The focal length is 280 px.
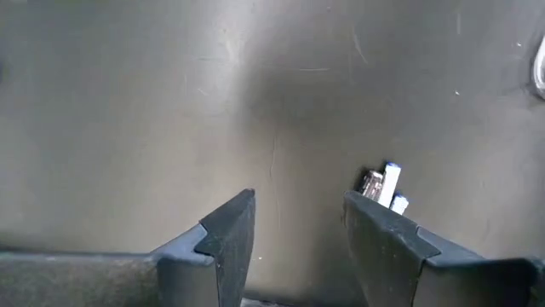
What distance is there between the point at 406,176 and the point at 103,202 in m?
0.242

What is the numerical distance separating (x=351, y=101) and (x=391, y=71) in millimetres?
34

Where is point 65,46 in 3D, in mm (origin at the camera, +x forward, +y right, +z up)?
(184, -141, 74)

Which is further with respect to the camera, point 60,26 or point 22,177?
point 22,177

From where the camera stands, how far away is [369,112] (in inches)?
7.93

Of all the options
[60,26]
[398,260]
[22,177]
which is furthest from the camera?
[22,177]

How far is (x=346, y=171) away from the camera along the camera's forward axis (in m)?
0.214

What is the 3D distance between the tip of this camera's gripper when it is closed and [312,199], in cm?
11.4

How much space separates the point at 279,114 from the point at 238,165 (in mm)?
49

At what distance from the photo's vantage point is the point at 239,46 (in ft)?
0.611

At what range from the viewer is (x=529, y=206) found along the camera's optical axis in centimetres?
22.7

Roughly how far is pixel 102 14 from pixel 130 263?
20.2cm

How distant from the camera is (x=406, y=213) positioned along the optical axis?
8.90 inches

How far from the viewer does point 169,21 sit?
0.181 meters

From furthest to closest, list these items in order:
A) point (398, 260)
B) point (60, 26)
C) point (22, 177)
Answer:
point (22, 177) → point (60, 26) → point (398, 260)

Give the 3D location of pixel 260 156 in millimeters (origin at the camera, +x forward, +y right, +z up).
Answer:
(209, -11, 0)

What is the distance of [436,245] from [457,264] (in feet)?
0.051

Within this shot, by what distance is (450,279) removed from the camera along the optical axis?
50 millimetres

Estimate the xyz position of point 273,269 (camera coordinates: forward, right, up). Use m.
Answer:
(0.240, -0.001, -0.099)

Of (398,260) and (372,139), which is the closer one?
(398,260)

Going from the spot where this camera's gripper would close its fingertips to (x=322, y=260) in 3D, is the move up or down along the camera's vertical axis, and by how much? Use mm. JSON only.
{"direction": "down", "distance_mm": 71}

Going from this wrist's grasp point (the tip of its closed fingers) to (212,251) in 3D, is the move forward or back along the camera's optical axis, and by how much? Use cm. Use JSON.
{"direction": "back", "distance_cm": 4.9}

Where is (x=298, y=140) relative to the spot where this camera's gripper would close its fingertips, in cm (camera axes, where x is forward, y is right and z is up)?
(9.7, 0.7, 3.1)

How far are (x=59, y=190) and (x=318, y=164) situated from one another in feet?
0.672

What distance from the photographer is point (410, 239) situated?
0.066m

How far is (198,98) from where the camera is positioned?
19.6cm

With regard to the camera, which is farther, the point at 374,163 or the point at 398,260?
the point at 374,163
